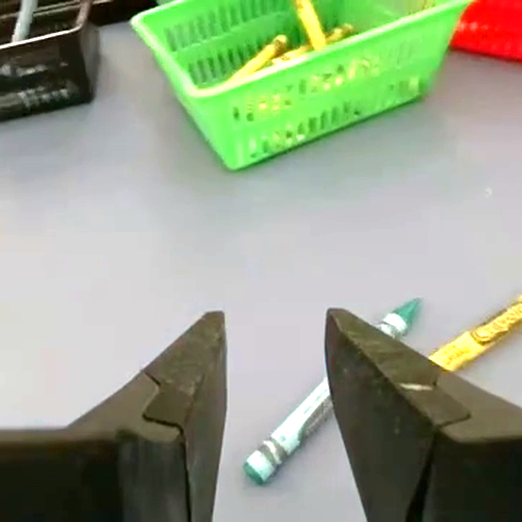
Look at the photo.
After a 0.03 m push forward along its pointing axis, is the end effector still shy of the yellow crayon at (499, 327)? Yes
